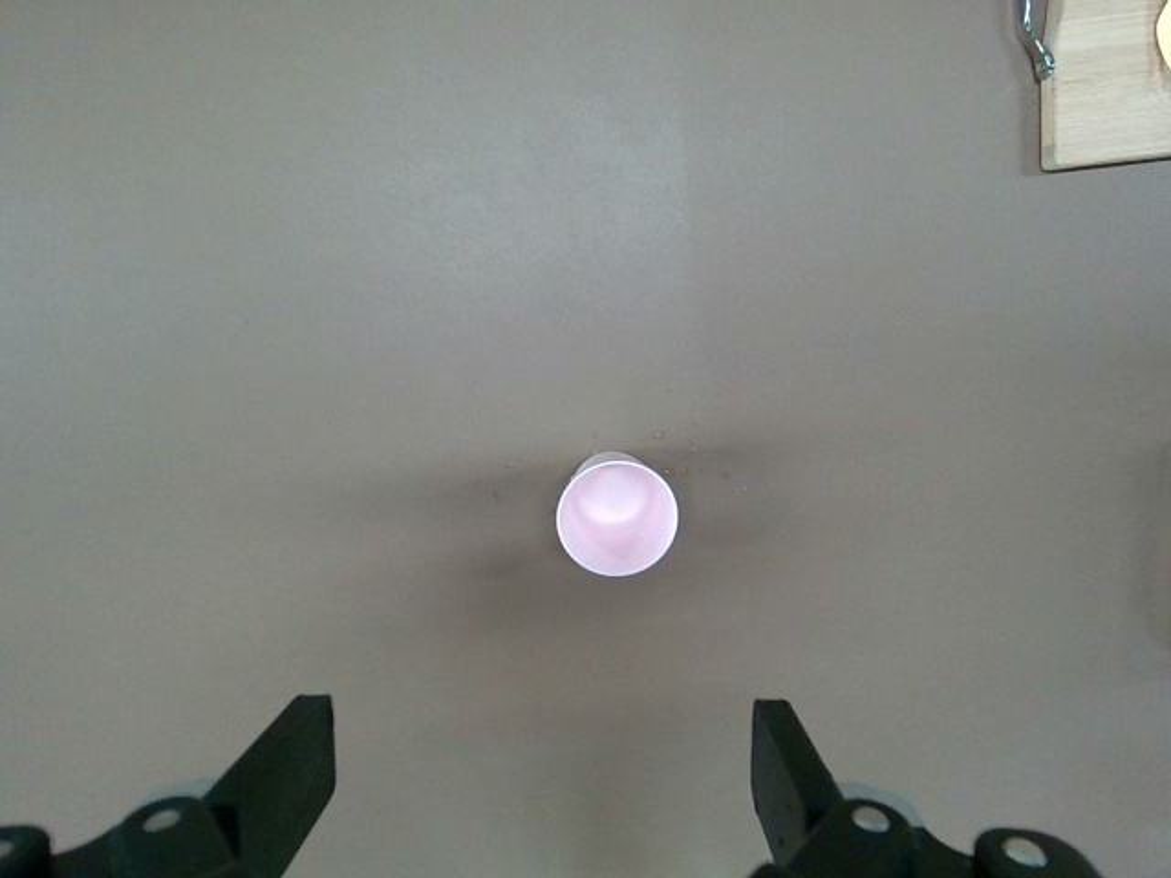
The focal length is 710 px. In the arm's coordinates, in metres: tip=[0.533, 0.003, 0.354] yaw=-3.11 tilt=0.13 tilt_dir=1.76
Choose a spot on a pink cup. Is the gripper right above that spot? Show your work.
Pink cup: pixel (615, 511)
Where the gripper would land: (566, 426)
Gap right in the picture ≈ 0.034 m
Gap up in the picture ≈ -0.064 m
Picture right, in the arm's axes = (cos(yaw), sin(yaw)) = (cos(-3.11), sin(-3.11)) = (-1.000, -0.032)
Picture up, in the arm's axes = (-sin(yaw), cos(yaw)) = (0.032, -1.000)
Move = gap right * picture right + gap up * picture up = 0.034 * (-1.000, -0.032) + (-0.064) * (0.032, -1.000) = (-0.036, 0.063) m
Goal = tip + move = (0.533, 0.003) + (-0.036, 0.063) = (0.497, 0.066) m
Length of the move = sqrt((-0.036)^2 + 0.063^2) = 0.073 m
Lined up (within 0.02 m)? 0.073 >= 0.02, so no
